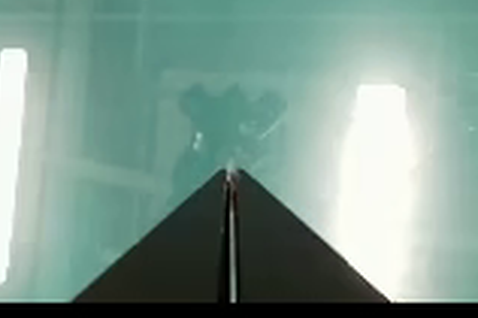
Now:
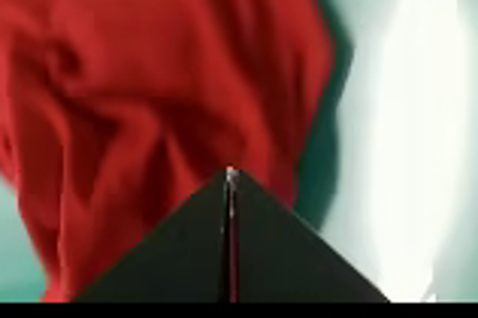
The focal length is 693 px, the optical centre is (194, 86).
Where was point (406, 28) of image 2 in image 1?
[364, 149]
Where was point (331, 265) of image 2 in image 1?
on the gripper
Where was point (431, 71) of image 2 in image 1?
[386, 186]
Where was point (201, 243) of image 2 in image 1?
on the gripper
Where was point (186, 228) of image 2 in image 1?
on the gripper
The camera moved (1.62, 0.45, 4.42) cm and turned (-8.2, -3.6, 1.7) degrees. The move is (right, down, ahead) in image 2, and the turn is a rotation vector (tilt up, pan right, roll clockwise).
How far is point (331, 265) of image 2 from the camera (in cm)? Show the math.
Same point in image 1: it moves with the camera, so can't triangulate
Depth by eye ≈ 11.3 cm
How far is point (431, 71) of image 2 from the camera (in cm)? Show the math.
Same point in image 1: (386, 186)
Lens distortion: small
Without the rotation = (386, 186) rotated by (8.2, 3.6, -1.7) degrees = (433, 81)
Disparity in y = 81 - 71 = 10 px
Pixels from centre = 81 - 86 = -5 px
Depth = (focal length * move down - pixels from centre * move ahead) / disparity = (693 * 0.45 - (-5) * 4.42) / 10 = (311.85 - (-22.1)) / 10 = 333.95 / 10 = 33.4 cm
